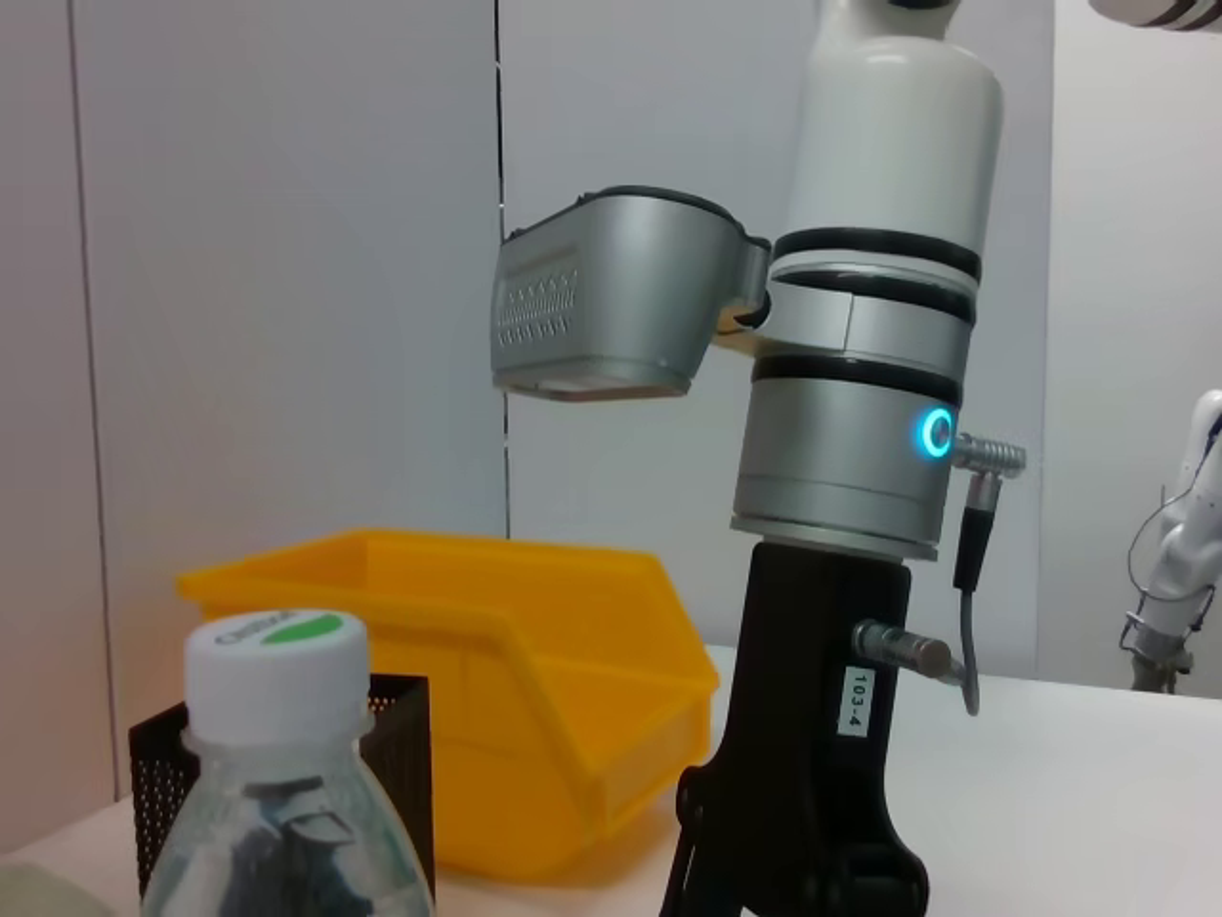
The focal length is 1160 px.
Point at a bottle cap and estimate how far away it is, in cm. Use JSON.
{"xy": [273, 677], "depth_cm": 20.6}
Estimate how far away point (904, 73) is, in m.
0.331
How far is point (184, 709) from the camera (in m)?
0.385
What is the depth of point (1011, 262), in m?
0.790
